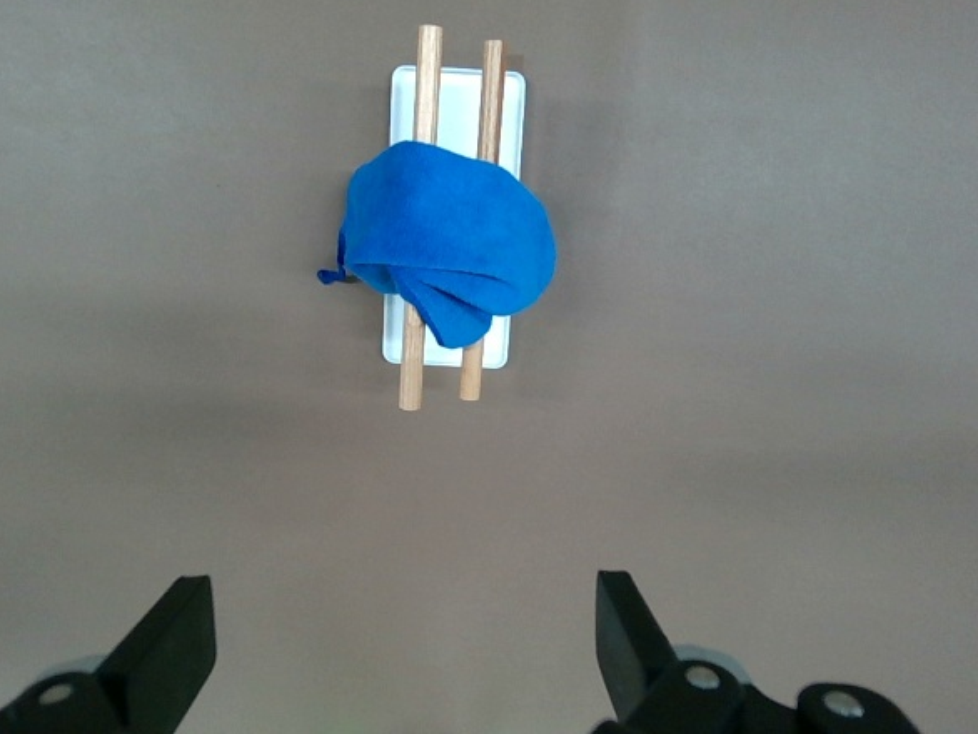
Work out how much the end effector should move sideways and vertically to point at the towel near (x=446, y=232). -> right: 0.8 cm, then up: 10.7 cm
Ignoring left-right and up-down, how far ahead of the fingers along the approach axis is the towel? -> roughly 24.1 cm
